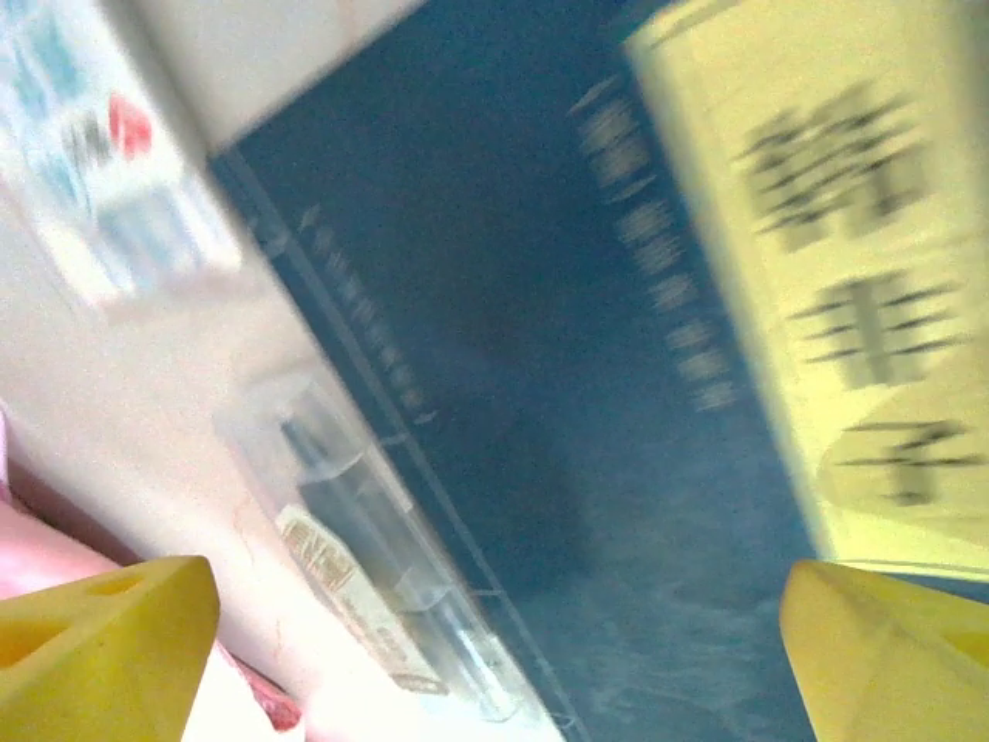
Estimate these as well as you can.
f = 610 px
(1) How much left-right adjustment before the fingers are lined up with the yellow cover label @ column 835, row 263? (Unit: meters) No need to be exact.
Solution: right: 0.04 meters
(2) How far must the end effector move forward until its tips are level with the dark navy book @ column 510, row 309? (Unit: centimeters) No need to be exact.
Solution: roughly 3 centimeters
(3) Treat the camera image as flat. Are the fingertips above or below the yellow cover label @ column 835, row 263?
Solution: below
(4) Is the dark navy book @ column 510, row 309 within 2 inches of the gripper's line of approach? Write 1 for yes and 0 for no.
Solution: 1
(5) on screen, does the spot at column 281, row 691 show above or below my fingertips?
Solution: below
